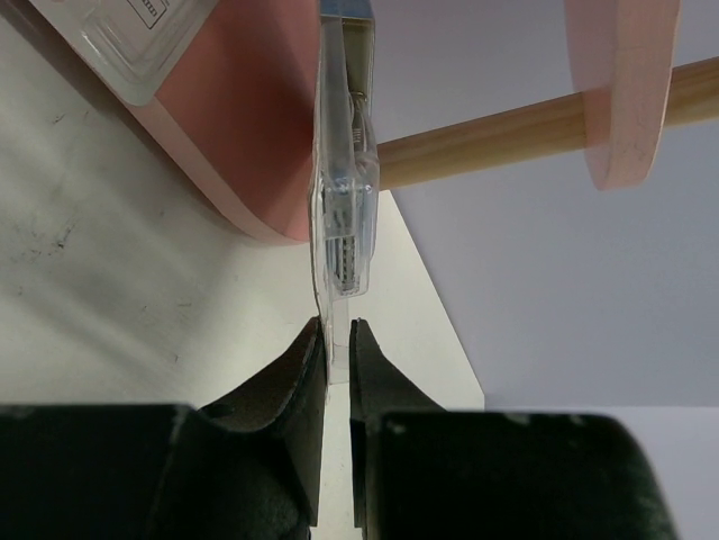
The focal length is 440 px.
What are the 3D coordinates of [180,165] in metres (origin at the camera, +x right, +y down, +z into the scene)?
(-0.076, -0.047, 0.189)

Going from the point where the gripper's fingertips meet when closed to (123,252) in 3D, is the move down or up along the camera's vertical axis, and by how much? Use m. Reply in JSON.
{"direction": "up", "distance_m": 0.026}

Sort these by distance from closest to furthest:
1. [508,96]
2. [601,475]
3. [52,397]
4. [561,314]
1. [601,475]
2. [52,397]
3. [508,96]
4. [561,314]

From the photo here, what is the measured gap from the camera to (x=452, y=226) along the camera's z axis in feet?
1.75

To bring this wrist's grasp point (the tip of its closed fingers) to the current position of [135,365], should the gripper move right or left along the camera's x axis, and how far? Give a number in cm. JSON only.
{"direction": "left", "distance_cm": 8.3}

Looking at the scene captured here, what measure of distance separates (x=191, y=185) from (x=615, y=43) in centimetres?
18.0

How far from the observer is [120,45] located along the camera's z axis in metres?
0.15

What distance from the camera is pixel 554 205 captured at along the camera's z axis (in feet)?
1.56

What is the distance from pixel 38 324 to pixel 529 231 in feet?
1.59

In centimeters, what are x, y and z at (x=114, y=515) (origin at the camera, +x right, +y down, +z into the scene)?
(-1.6, 1.6, 2.9)

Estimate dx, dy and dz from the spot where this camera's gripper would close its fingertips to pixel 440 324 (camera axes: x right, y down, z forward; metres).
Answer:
(0.125, 0.053, 0.482)

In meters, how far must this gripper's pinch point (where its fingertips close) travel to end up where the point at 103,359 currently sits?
0.09

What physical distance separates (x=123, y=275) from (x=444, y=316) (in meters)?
0.53

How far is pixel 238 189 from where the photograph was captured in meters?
0.20

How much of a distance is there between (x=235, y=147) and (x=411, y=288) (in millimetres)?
350

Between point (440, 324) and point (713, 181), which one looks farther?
point (440, 324)

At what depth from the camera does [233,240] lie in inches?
9.42

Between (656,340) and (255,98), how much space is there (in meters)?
0.67

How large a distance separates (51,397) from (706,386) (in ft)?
2.91

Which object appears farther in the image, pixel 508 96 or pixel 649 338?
pixel 649 338

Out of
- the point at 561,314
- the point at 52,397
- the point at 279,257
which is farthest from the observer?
the point at 561,314

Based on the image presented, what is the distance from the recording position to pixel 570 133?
9.18 inches

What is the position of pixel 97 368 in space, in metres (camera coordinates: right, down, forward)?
(-0.095, 0.034, 0.160)

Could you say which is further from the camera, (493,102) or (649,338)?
(649,338)

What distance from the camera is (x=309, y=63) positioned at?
27.5 cm

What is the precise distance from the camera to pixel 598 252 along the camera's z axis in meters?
0.52

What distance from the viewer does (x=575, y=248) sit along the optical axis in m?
0.52
